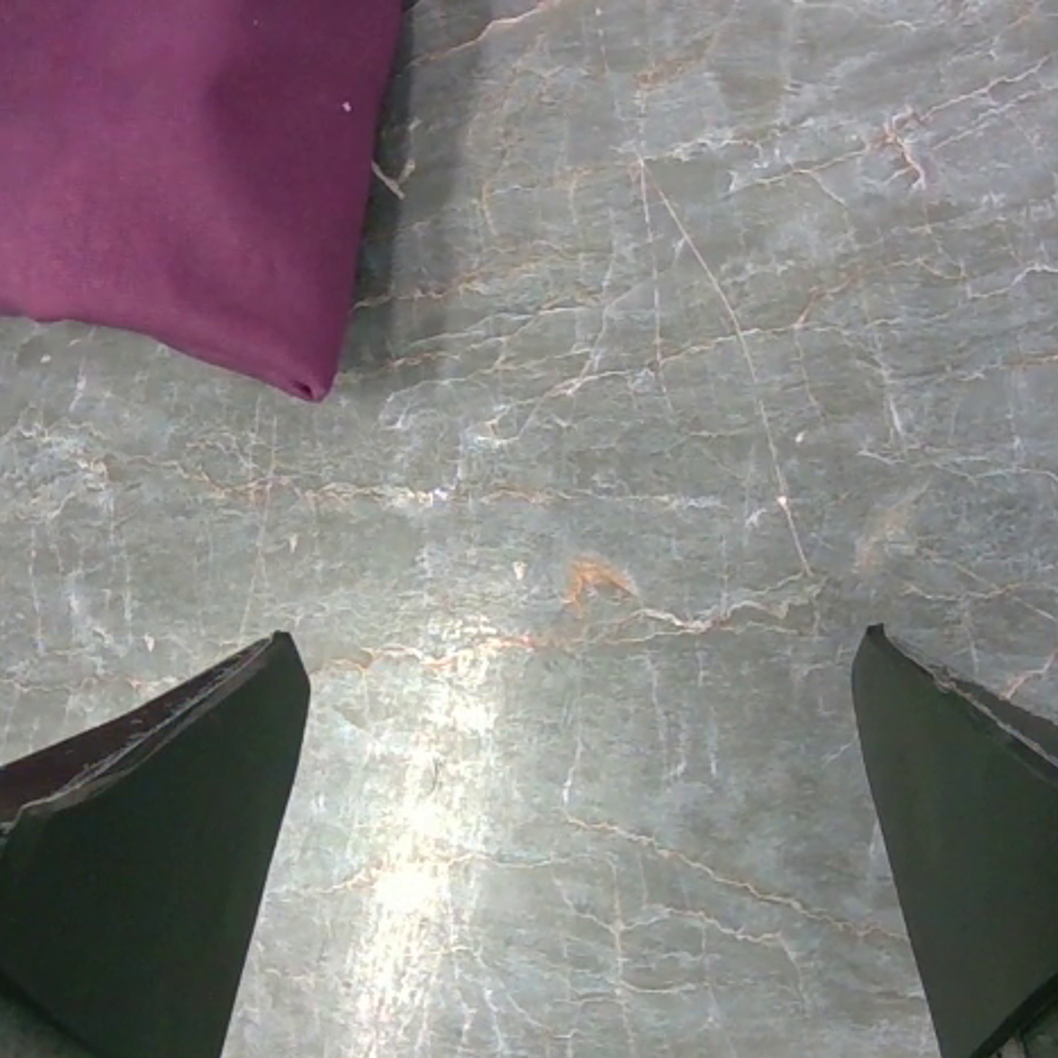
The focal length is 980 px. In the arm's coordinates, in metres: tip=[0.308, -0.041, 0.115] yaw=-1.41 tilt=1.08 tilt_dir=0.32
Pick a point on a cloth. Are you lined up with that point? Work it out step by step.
Cloth: at (60, 159)
Going straight down, the gripper lands at: (694, 681)
Error right in the image ≈ -0.145 m
Error up in the image ≈ 0.127 m
Image right, in the arm's axes = (cos(yaw), sin(yaw)) = (cos(-1.41), sin(-1.41)) = (0.160, -0.987)
Image up, in the arm's axes = (-sin(yaw), cos(yaw)) = (0.987, 0.160)
Move = error right × image right + error up × image up = -0.145 × (0.160, -0.987) + 0.127 × (0.987, 0.160) = (0.102, 0.163) m
Goal = tip + move = (0.308, -0.041) + (0.102, 0.163) = (0.410, 0.122) m
Distance to move = √(0.102² + 0.163²) = 0.192 m
Lined up (within 0.02 m)? 0.192 ≥ 0.02, so no
